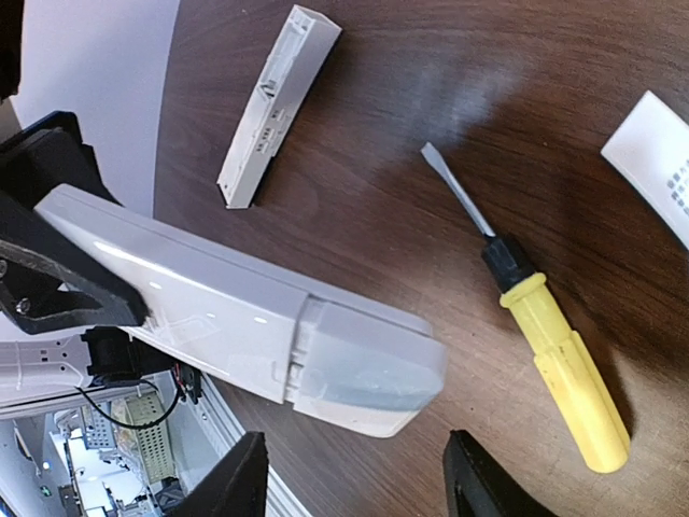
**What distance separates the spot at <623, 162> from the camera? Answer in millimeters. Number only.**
93

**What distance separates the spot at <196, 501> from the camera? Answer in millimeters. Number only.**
57

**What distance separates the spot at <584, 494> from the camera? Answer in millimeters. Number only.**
109

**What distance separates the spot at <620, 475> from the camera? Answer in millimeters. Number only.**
98

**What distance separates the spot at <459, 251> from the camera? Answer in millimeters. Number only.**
151

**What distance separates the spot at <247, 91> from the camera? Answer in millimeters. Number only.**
275

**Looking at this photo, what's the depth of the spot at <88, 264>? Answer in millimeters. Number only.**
91

